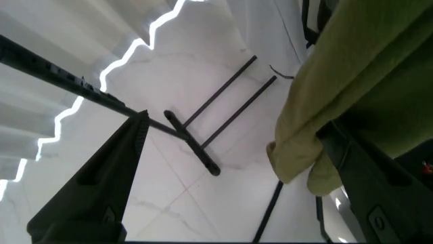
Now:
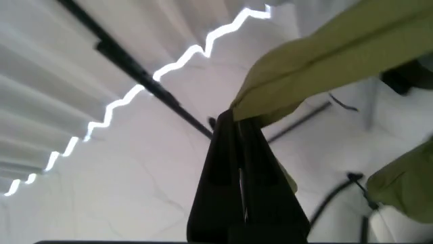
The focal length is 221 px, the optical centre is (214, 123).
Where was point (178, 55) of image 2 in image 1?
[122, 51]
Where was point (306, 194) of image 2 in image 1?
[267, 166]
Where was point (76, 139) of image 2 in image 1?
[25, 161]
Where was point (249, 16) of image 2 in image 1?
[187, 1]
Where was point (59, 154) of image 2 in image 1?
[10, 181]
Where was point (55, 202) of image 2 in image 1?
[15, 234]
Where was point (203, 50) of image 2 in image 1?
[147, 42]
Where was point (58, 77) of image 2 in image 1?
out of view
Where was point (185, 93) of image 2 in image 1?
[136, 90]
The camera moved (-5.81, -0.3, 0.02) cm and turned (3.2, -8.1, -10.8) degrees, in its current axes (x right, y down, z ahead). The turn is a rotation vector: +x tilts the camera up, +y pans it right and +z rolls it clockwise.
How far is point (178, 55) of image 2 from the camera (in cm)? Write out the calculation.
Match in image 1: (122, 51)
Lens distortion: small
With the camera's turn undone = (122, 51) rotated by (-3.2, 8.1, 10.8) degrees = (171, 55)
Shift in x = 171 - 178 = -7 px, too small to triangulate
Depth by eye ~ 138.9 cm
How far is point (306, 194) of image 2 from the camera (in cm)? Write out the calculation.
Match in image 1: (267, 166)
Lens distortion: small
With the camera's turn undone = (267, 166) rotated by (-3.2, 8.1, 10.8) degrees = (291, 194)
Shift in x = 291 - 306 = -15 px
Pixels from centre = 291 - 214 = 77 px
Depth = (focal length * move right - pixels from centre * move ahead) / shift = (221 * (-5.81) - 77 * 0.02) / (-15) = (-1284.01 - 1.54) / (-15) = -1285.55 / (-15) = 85.7 cm
